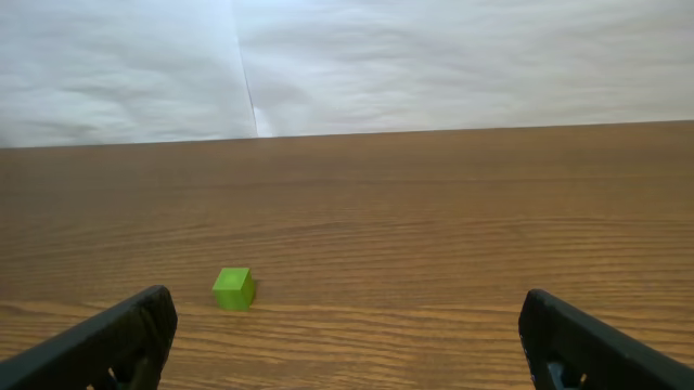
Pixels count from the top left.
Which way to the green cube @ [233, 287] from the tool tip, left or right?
left
